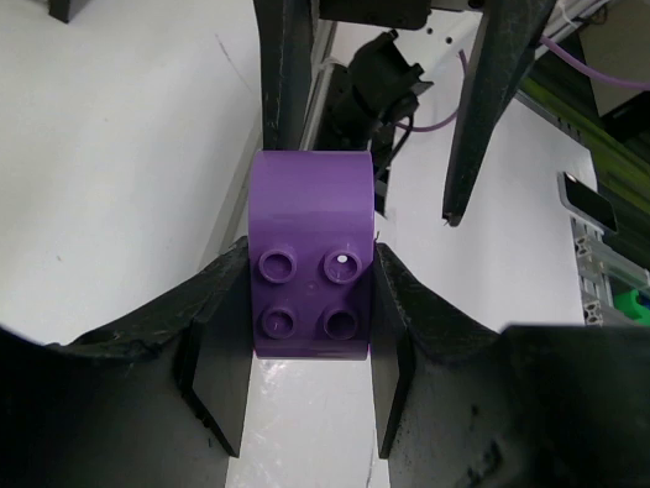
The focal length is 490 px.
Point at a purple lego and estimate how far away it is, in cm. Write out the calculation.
Position in the image: (312, 198)
Edges: (309, 357), (312, 151)
Span in pixels = sqrt((312 - 309)^2 + (357 - 151)^2) = 206 px
Physical span ≈ 5.6 cm
Depth = focal length * physical span / span in pixels = 490 * 5.6 / 206 = 13.3 cm
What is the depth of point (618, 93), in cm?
324.4
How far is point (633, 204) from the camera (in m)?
2.956
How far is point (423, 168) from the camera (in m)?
0.693
